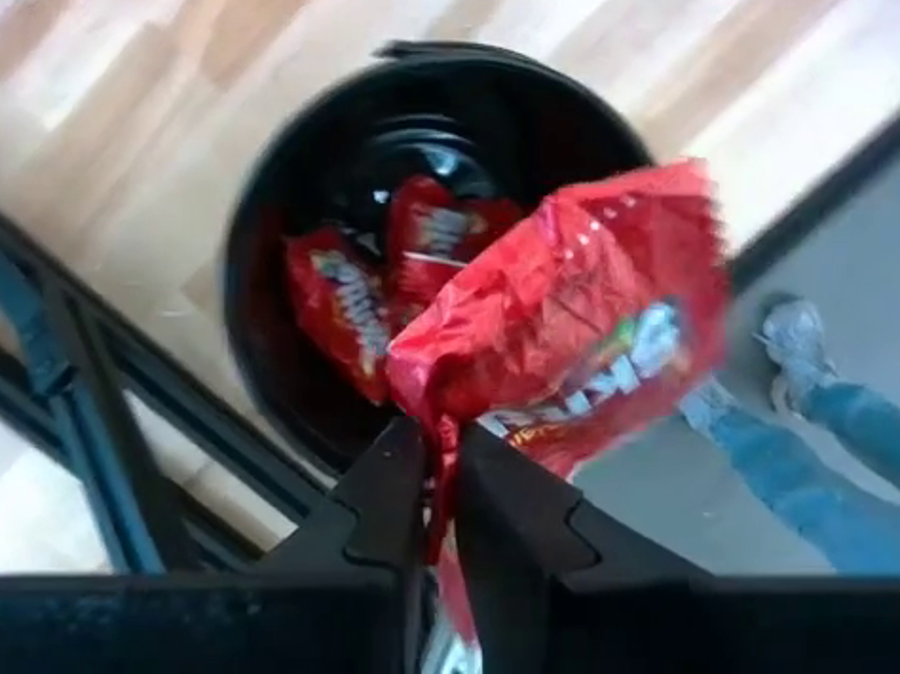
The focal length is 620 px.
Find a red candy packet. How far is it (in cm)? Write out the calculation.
Location: (335, 283)
Edge pixels: (320, 230), (360, 392)
Apparent size = √((360 - 320)² + (392 - 230)²) = 167 px
Actual size ≈ 7.0 cm
Distance from the camera = focal length × actual size / apparent size = 620 × 7.0 / 167 = 26.0 cm
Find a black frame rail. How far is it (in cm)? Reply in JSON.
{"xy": [54, 392], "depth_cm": 24.9}
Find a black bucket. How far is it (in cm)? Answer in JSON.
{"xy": [458, 112], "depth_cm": 22.9}
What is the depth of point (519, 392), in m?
0.100
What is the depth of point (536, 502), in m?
0.073
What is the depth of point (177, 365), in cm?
31.5
